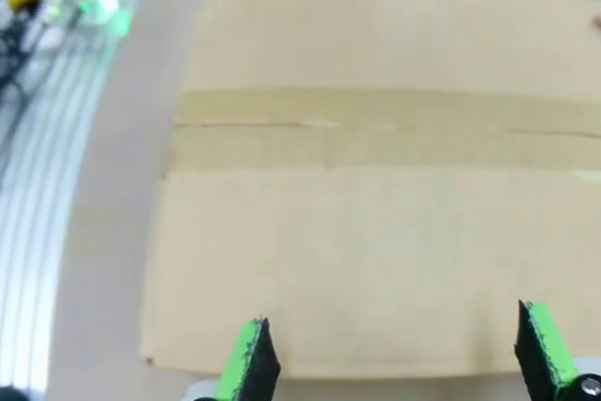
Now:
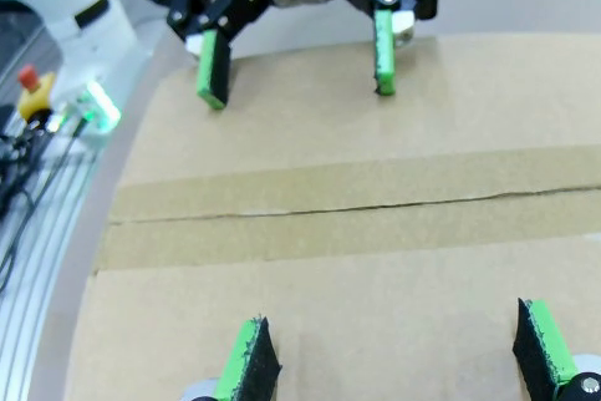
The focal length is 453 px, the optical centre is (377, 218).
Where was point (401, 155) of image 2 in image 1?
[434, 88]
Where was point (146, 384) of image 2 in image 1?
[232, 269]
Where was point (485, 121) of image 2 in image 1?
[501, 67]
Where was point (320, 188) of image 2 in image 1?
[370, 110]
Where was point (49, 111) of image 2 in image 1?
[40, 2]
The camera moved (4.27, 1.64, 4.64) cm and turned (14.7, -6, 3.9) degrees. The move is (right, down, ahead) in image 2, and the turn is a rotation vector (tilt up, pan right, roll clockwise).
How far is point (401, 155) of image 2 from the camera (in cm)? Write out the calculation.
Same point in image 1: (434, 88)
Lens distortion: small
With the camera's turn undone = (434, 88) rotated by (-14.7, 6, -3.9) degrees = (475, 201)
Disparity in x = 475 − 401 = 74 px
Pixels from centre = 475 − 377 = 98 px
Depth = (focal length × move right − pixels from centre × move ahead) ÷ disparity = (453 × 4.27 − 98 × 4.64) ÷ 74 = (1934.31 − 454.72) ÷ 74 = 1479.59 ÷ 74 = 20.0 cm
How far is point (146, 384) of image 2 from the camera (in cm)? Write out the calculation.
Same point in image 1: (232, 269)
Lens distortion: too large to triangulate
Depth ≈ 14.3 cm
